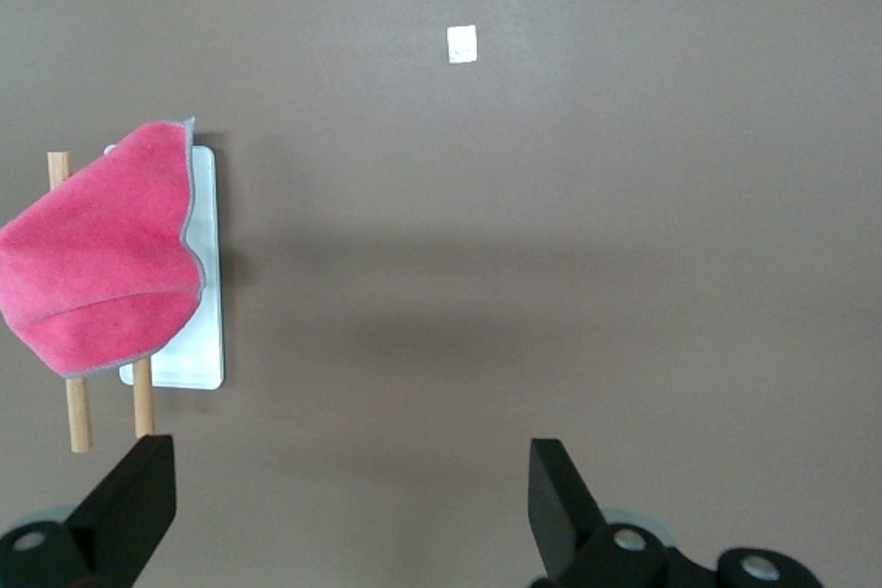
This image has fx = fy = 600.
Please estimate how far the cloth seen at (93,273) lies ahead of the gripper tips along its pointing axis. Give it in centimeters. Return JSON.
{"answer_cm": 27.5}
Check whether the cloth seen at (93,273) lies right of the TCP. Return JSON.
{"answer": false}
